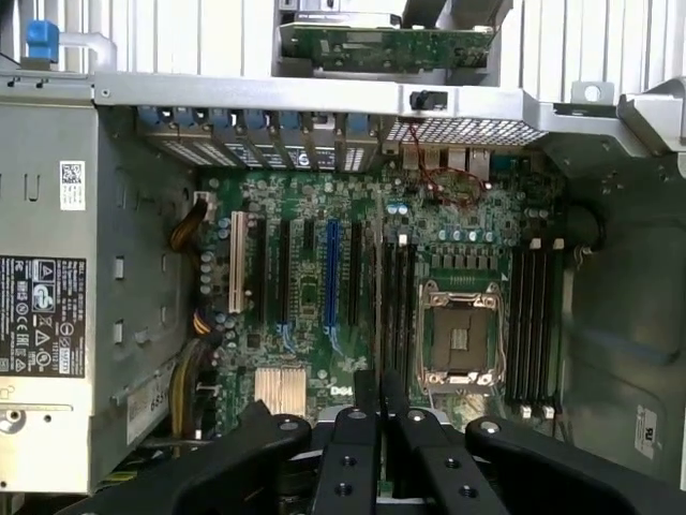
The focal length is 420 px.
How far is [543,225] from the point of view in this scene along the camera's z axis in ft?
1.226

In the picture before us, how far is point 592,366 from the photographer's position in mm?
336

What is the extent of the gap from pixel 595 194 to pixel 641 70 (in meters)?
0.164

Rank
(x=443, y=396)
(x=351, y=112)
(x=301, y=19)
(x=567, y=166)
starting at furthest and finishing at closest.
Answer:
(x=443, y=396) > (x=567, y=166) > (x=301, y=19) > (x=351, y=112)

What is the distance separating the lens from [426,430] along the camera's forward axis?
100 millimetres

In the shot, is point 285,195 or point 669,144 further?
point 285,195

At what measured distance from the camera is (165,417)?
34.0cm

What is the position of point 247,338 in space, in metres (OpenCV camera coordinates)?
(-0.083, 0.066, 0.369)

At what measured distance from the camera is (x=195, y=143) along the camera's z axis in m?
0.278

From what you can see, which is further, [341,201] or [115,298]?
[341,201]

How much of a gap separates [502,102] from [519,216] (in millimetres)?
175

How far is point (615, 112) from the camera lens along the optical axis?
0.785 ft

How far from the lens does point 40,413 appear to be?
0.739ft

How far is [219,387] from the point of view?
367 millimetres

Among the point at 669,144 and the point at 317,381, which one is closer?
the point at 669,144

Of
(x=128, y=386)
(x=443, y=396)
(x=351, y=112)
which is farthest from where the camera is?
(x=443, y=396)

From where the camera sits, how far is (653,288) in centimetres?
27.4

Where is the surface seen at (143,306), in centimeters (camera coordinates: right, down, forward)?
(-13.4, 2.9, 28.3)

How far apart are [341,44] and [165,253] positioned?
21.1 centimetres

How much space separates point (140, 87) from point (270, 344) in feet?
0.745

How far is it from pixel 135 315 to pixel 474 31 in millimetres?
307

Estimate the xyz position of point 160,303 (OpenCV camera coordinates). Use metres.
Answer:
(-0.134, 0.030, 0.310)
